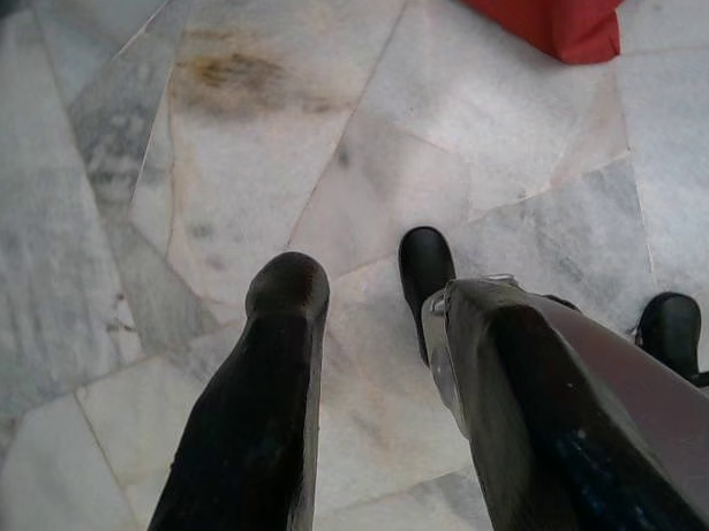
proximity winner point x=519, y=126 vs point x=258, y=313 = point x=258, y=313
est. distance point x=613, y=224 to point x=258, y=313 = 0.630 m
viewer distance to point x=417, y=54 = 0.597 m
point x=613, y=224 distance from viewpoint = 0.598 m
